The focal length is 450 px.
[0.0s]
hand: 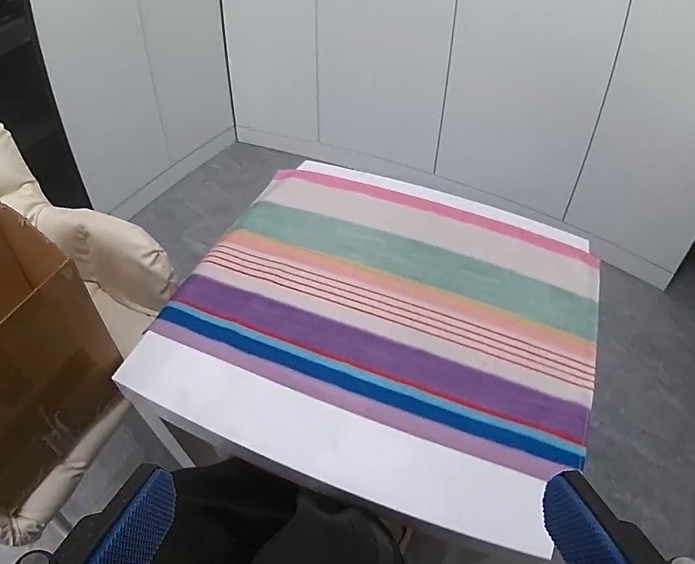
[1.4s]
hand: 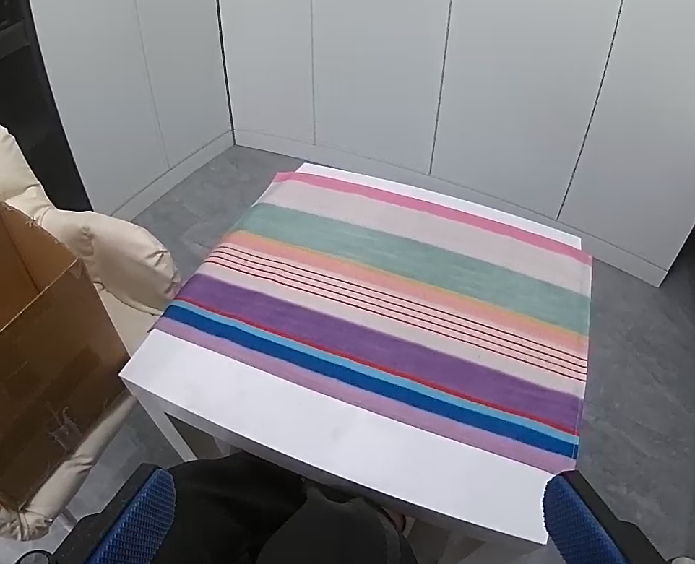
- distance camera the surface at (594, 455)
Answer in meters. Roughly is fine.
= 0.9
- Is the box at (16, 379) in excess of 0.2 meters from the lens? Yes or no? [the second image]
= Yes.
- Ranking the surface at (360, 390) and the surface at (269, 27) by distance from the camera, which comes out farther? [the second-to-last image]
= surface at (269, 27)
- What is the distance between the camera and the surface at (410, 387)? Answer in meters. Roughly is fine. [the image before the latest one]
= 0.5
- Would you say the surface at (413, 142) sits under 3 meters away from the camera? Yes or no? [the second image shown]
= Yes.
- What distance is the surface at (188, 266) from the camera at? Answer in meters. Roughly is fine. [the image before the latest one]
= 1.3
